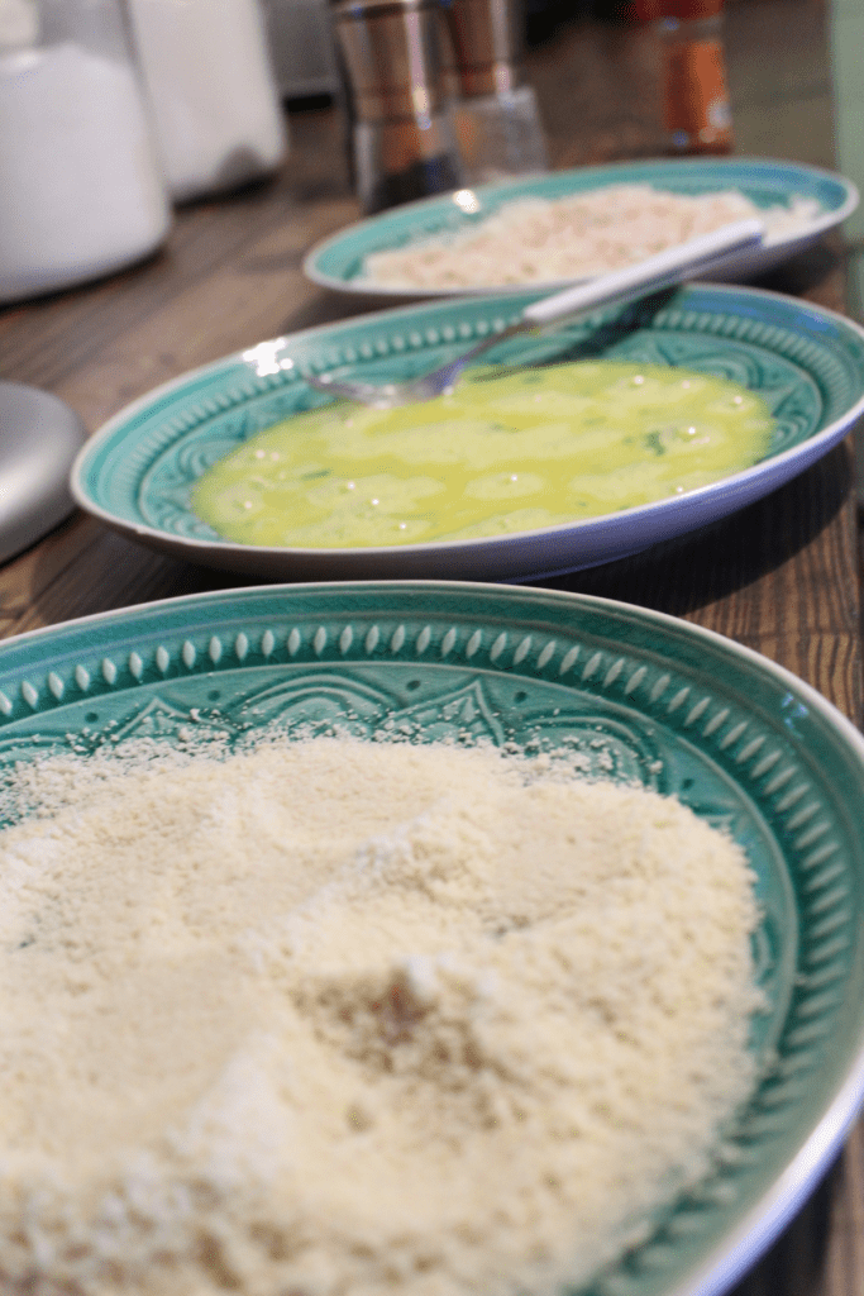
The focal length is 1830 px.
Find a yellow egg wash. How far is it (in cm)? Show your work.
Pixel: (483, 457)
Endpoints: (192, 500), (771, 415)
Size in the image = √((771 − 192)² + (500 − 415)²) = 585 px
Physical size ≈ 18.0 cm
Depth = focal length × physical size / size in the image = 1830 × 18.0 / 585 = 56.3 cm
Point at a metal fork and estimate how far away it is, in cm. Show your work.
Pixel: (559, 313)
Endpoints: (319, 390), (762, 227)
Size in the image = √((762 − 319)² + (390 − 227)²) = 472 px
Physical size ≈ 16.3 cm
Depth = focal length × physical size / size in the image = 1830 × 16.3 / 472 = 63.2 cm
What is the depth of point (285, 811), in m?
0.44
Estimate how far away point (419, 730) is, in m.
0.46
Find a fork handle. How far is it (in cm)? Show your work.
Pixel: (647, 274)
Endpoints: (525, 320), (763, 227)
Size in the image = √((763 − 525)² + (320 − 227)²) = 256 px
Physical size ≈ 8.9 cm
Depth = focal length × physical size / size in the image = 1830 × 8.9 / 256 = 63.6 cm
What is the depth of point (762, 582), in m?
0.51
